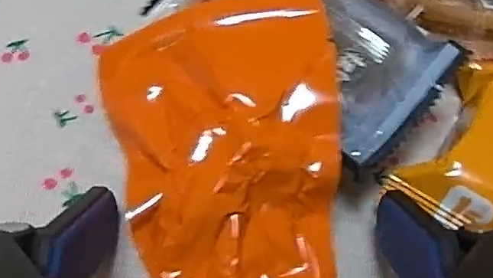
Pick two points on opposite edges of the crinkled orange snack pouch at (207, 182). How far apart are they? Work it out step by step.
Physical size ~ 5.7 cm
Endpoints: (126, 191), (338, 168)
Size in pixels = sqrt((338 - 126)**2 + (191 - 168)**2) = 213 px
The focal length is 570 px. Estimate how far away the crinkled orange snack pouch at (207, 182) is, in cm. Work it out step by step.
Distance = focal length * physical size / size in pixels = 570 * 5.7 / 213 = 15.3 cm
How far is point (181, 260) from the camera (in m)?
0.136
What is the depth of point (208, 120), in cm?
14.9
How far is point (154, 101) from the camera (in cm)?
15.6
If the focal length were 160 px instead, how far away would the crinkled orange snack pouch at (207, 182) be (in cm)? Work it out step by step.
Distance = focal length * physical size / size in pixels = 160 * 5.7 / 213 = 4.3 cm
